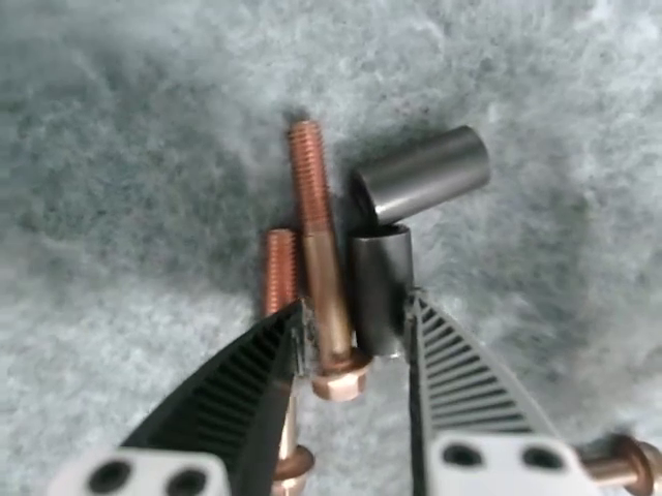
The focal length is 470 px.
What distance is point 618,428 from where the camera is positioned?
16.2cm

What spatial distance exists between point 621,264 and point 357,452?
10.2cm

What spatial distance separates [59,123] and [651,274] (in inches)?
7.02

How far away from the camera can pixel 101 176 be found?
0.116 meters

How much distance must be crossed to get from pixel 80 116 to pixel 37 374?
2.63 inches

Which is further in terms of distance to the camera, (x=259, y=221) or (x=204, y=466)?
(x=259, y=221)

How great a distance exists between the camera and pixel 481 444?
7.3 centimetres

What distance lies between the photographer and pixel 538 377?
150 mm

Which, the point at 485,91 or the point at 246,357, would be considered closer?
the point at 246,357

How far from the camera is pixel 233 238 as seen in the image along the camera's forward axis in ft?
0.410

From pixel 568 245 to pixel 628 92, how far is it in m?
0.049

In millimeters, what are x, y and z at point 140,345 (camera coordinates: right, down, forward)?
(-51, 26, 125)

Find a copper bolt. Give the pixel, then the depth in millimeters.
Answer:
[319,279], 124 millimeters

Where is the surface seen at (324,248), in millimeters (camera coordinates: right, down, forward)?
(-2, 0, 124)

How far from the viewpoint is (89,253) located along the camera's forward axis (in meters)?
0.119

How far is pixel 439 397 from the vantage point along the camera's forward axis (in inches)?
3.40

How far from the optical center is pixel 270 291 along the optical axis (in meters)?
0.126

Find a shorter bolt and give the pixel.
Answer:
(280, 271)

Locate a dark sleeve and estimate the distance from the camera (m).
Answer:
(381, 291), 0.121 m

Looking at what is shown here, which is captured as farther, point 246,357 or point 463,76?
point 463,76
